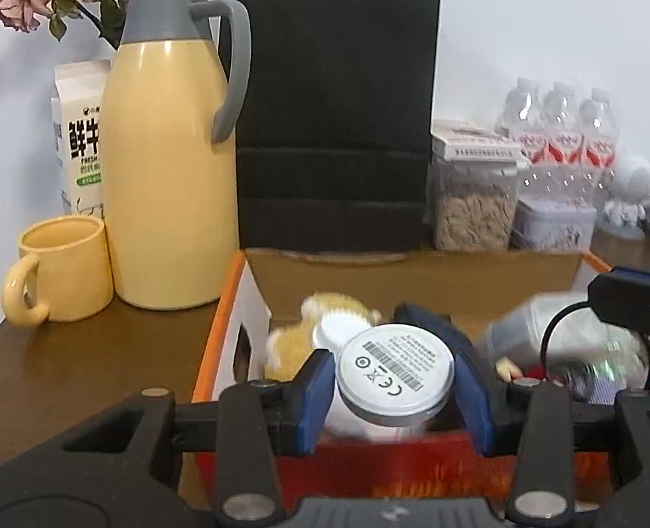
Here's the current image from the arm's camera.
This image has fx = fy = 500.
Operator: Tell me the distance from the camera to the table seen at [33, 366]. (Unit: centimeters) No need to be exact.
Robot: 38 cm
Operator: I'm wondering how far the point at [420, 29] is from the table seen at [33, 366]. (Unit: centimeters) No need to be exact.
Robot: 53 cm
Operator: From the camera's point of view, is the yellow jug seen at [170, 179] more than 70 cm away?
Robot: no
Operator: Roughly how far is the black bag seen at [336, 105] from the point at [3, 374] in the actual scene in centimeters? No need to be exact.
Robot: 45 cm
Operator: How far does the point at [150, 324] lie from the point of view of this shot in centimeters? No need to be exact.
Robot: 45 cm
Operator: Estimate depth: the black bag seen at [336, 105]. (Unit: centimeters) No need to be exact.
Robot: 56 cm
